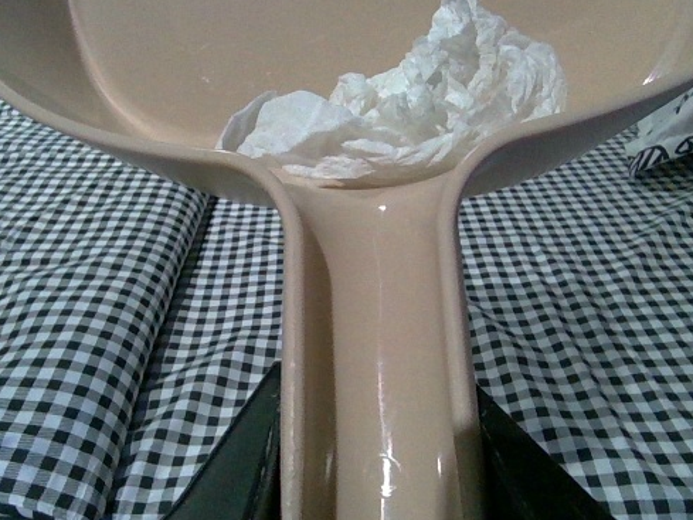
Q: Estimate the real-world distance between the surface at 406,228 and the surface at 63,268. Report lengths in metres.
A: around 0.569 m
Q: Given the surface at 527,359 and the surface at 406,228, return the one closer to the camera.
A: the surface at 406,228
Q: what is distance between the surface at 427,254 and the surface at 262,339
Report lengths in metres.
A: around 0.528 m
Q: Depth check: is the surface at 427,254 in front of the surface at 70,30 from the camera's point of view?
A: yes
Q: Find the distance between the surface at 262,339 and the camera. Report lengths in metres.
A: around 0.607 m
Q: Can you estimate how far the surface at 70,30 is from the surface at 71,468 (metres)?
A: around 0.353 m
